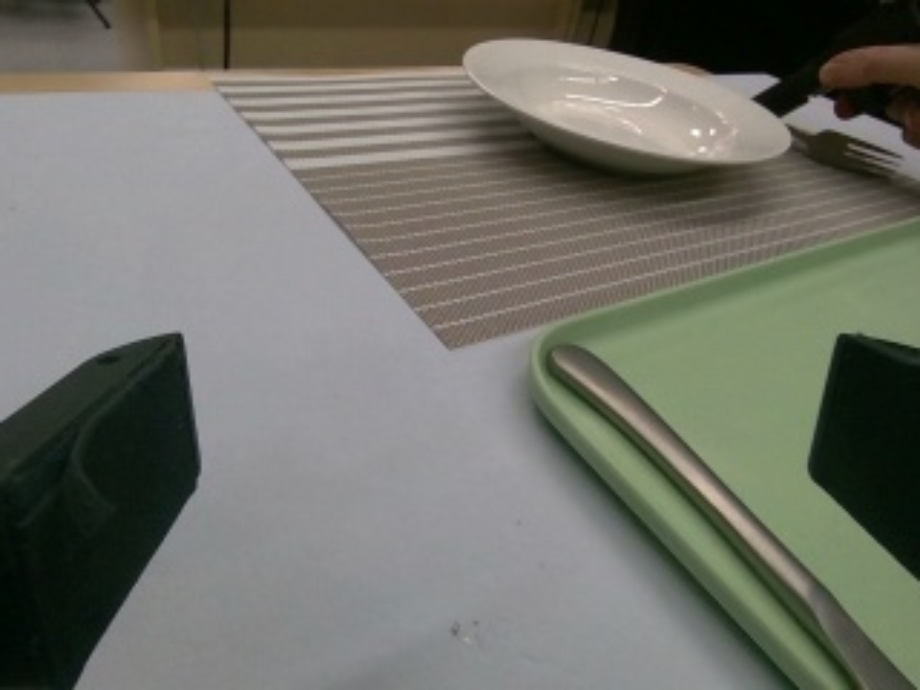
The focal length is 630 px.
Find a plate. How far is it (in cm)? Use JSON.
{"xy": [628, 102], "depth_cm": 46.7}
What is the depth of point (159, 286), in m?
0.233
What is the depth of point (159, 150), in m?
0.317
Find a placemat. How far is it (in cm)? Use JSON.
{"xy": [516, 228], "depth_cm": 31.2}
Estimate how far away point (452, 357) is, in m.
0.227
